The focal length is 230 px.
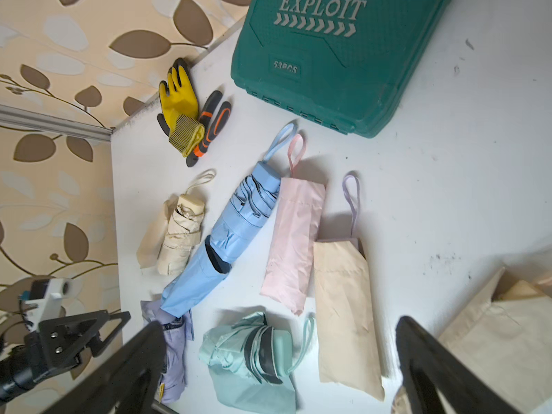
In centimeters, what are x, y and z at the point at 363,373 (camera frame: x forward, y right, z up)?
(26.5, 9.9, -17.4)

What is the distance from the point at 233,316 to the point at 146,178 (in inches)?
16.67

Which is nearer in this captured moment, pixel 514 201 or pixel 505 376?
pixel 505 376

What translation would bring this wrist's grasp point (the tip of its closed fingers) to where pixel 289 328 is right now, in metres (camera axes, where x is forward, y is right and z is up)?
(0.262, 0.021, -0.124)

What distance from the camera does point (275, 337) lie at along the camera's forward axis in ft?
1.155

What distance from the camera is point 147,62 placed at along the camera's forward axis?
508 mm

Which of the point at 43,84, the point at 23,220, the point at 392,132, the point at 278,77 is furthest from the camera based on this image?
the point at 23,220

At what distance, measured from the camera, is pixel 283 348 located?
0.346 m

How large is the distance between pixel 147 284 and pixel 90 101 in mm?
480

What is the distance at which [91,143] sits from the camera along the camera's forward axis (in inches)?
29.57

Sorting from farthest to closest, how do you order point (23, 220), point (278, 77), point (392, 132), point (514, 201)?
point (23, 220) → point (278, 77) → point (392, 132) → point (514, 201)

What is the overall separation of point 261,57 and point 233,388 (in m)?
0.485

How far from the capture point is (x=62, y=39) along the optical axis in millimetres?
426

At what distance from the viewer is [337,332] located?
10.83 inches

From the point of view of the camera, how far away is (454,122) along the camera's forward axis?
0.241 meters

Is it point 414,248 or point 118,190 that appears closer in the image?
point 414,248

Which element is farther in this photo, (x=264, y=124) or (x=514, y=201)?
(x=264, y=124)

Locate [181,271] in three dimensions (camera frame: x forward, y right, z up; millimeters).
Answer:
(486, -198, -125)

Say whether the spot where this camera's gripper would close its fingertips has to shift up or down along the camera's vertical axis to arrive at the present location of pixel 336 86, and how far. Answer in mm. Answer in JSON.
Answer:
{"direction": "up", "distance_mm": 173}

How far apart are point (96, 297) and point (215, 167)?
23.95 inches

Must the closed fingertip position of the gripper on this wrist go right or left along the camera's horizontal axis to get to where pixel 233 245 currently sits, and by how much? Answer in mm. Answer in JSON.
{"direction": "left", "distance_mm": 68}

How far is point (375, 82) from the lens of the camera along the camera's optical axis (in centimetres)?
23.2

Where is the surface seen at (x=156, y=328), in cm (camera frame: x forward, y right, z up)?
(9.4, -4.8, -4.6)

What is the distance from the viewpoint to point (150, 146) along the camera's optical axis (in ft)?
2.001

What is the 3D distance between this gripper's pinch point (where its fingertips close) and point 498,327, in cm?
21.5

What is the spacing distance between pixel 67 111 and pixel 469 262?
92.4cm

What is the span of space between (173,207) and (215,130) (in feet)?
0.615
